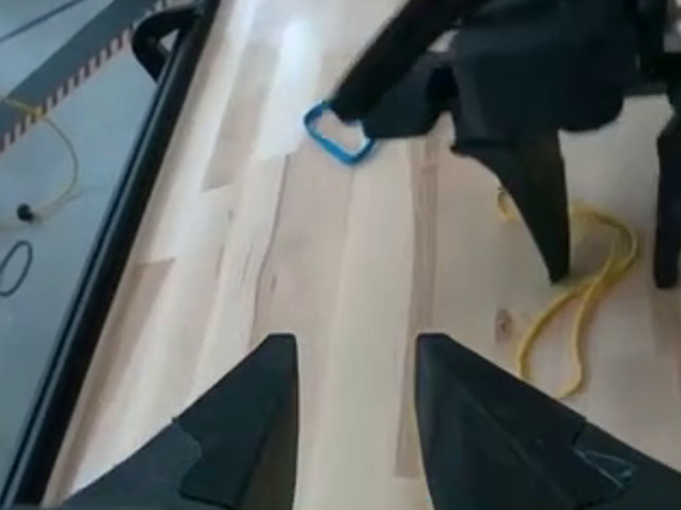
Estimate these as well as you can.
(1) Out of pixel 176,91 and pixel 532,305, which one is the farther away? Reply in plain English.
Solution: pixel 176,91
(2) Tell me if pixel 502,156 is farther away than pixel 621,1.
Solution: yep
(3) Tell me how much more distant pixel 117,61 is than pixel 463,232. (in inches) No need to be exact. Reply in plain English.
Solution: Roughly 99 inches farther from the camera.
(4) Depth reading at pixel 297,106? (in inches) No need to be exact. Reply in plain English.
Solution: It's about 20 inches away.
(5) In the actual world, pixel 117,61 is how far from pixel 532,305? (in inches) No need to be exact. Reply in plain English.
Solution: That's roughly 113 inches.
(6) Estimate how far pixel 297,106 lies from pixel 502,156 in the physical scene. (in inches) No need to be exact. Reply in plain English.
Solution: It comes to 9 inches.
